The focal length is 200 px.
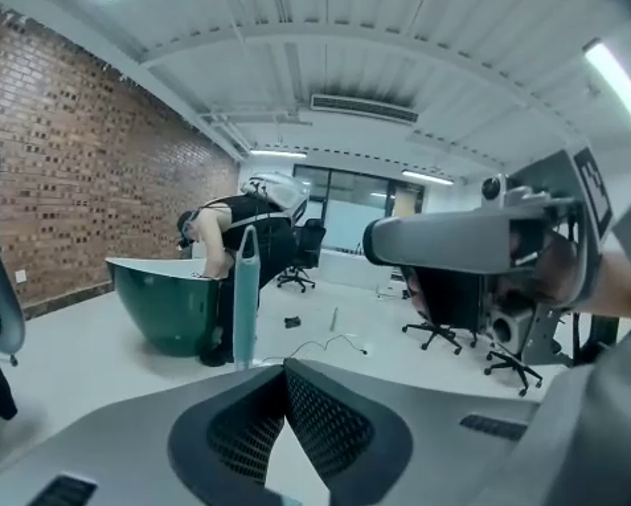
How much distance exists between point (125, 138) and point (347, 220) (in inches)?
179.51

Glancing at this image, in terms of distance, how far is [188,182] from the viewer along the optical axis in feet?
8.861

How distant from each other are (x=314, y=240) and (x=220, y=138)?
265.4 cm

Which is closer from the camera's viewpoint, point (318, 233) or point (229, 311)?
point (229, 311)

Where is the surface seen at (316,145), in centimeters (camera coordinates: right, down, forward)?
(8.0, -239.5, 419.0)

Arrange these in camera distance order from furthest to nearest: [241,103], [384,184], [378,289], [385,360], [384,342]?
[384,184], [378,289], [241,103], [384,342], [385,360]

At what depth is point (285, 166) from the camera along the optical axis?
15.241ft

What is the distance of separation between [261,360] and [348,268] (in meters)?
2.811

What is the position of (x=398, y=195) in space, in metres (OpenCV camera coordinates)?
(2.151, -1.474, 4.984)

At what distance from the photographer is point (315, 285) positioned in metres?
3.298

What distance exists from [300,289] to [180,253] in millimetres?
2046

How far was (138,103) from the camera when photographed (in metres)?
1.403

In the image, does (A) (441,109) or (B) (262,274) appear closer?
(B) (262,274)

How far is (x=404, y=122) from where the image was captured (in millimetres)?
2276

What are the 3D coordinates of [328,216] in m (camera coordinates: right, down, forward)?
(0.340, -0.914, 5.015)

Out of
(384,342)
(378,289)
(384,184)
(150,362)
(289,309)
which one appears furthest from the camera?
(384,184)

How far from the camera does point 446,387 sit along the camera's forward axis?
47.36 inches

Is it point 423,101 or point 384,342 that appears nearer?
point 384,342

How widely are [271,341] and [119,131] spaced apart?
8.516 feet

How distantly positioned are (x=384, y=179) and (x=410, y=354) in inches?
171.93

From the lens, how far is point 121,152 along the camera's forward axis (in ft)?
4.545

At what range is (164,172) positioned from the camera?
2.127 m

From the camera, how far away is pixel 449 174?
14.210 ft
